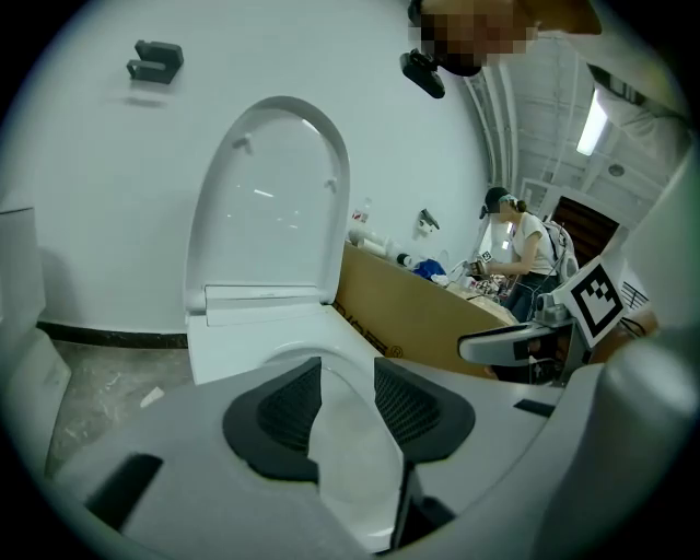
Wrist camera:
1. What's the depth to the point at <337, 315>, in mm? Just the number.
464
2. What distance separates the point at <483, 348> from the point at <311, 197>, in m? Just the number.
0.472
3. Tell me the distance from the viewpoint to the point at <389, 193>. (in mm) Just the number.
920
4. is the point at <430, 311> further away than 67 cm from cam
no
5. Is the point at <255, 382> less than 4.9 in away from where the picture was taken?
yes
